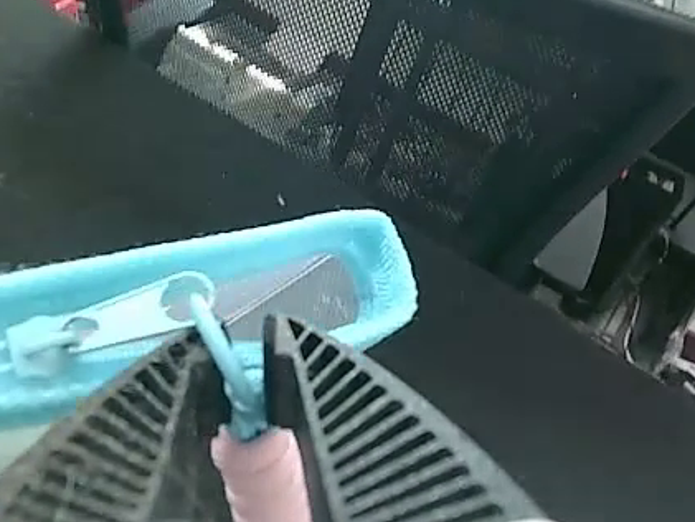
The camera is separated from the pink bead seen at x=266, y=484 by 143 mm.
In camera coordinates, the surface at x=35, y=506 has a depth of 84 mm.
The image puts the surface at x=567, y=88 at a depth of 455 mm.
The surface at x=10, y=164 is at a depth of 434 mm.
